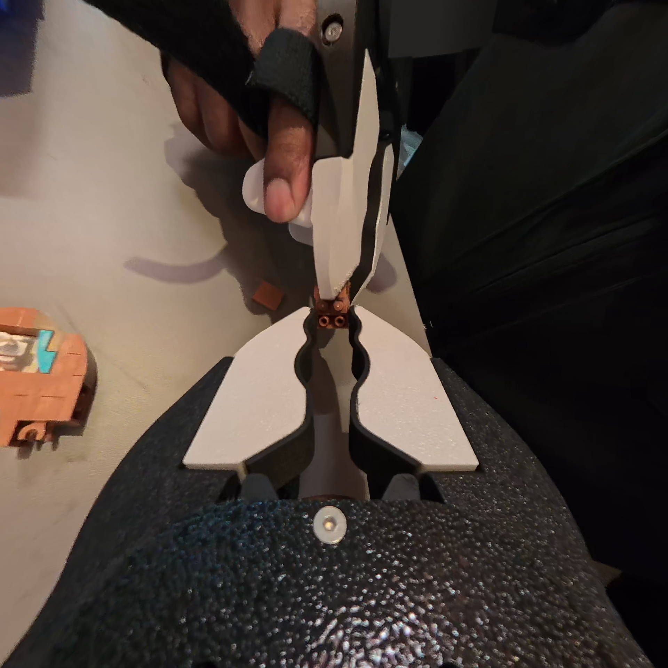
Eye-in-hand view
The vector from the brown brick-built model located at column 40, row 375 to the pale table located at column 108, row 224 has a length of nine centimetres.
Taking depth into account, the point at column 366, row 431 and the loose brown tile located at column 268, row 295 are thirteen centimetres apart.
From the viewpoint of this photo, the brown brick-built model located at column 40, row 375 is ten centimetres away.
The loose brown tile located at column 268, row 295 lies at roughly eighteen centimetres from the camera.
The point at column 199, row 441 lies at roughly seven centimetres from the camera.
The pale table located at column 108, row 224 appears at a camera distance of fifteen centimetres.
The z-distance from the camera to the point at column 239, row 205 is nineteen centimetres.
